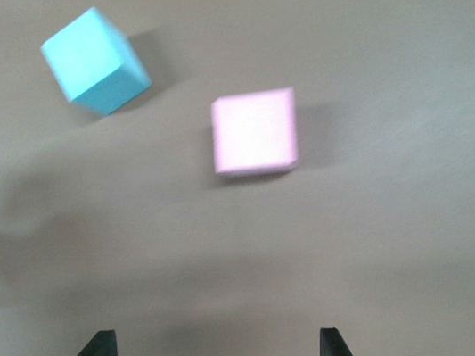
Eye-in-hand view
1. Check whether the light blue cube at pixel column 96, row 61 lies right of the TCP. Write 1 for yes and 0 for no.
0
2. How far past the fingertips, in the pointing direction, is the light blue cube at pixel column 96, row 61? Give it in centimeters.
15.5 centimeters
